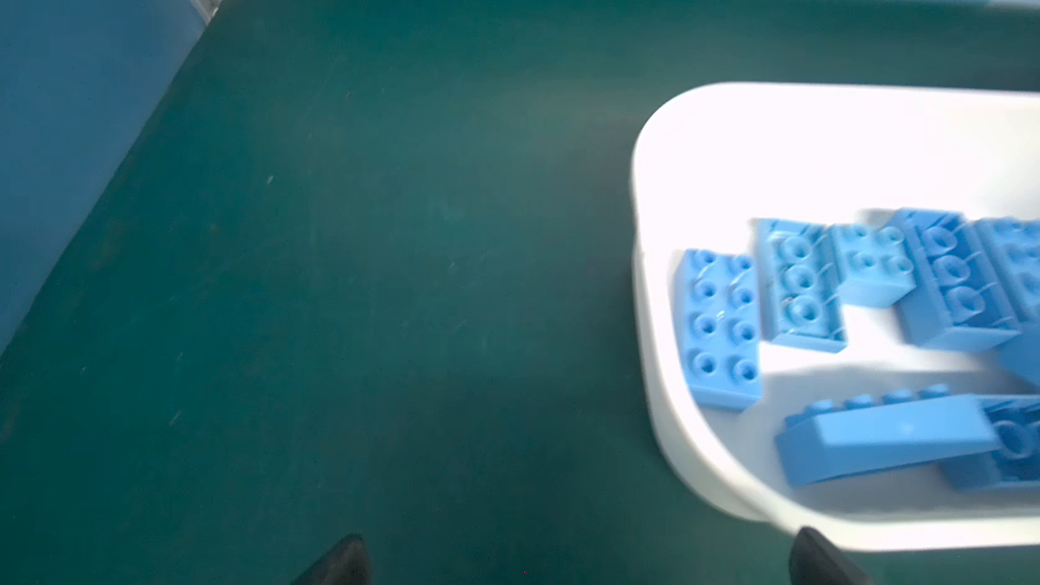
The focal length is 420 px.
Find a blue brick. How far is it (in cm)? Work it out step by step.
Location: (799, 277)
Edge pixels: (790, 221), (807, 348)
Span in pixels = √((807 - 790)² + (348 - 221)²) = 128 px
True span ≈ 6.1 cm
Distance from the camera = focal length · true span / span in pixels = 420 · 6.1 / 128 = 20.0 cm
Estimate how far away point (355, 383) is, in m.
0.176
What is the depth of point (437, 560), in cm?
14.8
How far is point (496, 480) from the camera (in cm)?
16.1
